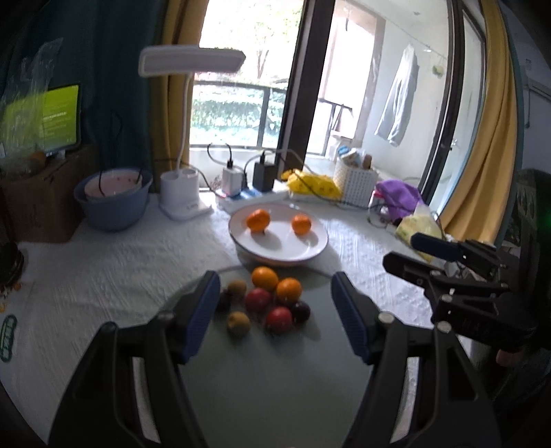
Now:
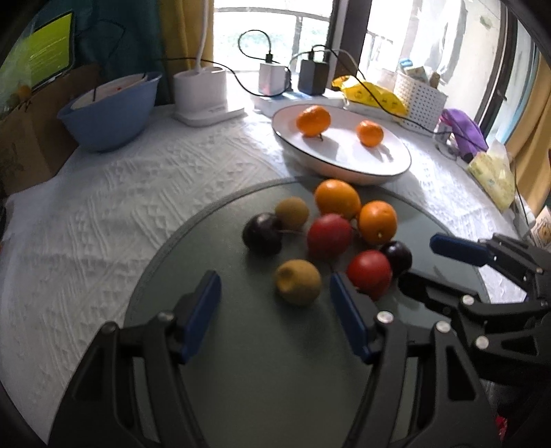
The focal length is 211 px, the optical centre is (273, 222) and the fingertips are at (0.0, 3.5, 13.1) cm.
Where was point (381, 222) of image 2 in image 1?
[289, 291]
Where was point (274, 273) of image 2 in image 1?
[226, 319]
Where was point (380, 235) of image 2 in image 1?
[286, 299]
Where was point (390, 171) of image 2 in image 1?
[307, 256]
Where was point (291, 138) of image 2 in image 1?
[242, 234]
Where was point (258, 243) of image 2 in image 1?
[217, 303]
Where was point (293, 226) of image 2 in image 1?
[238, 295]
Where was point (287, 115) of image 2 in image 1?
[240, 216]
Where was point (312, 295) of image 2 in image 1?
[245, 329]
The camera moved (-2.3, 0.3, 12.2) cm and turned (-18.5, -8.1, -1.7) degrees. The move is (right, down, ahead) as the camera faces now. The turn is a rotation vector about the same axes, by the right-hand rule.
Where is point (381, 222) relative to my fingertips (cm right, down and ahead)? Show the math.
Same point in image 1: (289, 291)
Lens distortion: too large to triangulate
Depth by eye ≈ 13.3 cm
Right of the camera ≈ 7.5 cm
Down from the camera ≈ 0.0 cm
Offset = (right, down, depth) − fingertips = (7.5, 0.0, 13.3) − (0.0, 3.5, 13.1) = (7.5, -3.5, 0.2) cm
Between the fingers? no
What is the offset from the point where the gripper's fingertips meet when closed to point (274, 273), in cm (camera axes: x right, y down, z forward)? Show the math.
Same point in image 1: (226, 319)
Lens distortion: too large to triangulate
Depth by eye ≈ 13.4 cm
Right of the camera = (x − centre x) × depth / focal length = (274 − 273) × 13.4 / 211 = 0.1 cm
Down from the camera = (y − centre y) × depth / focal length = (273 − 222) × 13.4 / 211 = 3.2 cm
Offset = (right, down, depth) − fingertips = (0.1, 3.2, 13.4) − (0.0, 3.5, 13.1) = (0.1, -0.3, 0.3) cm
Between the fingers? yes
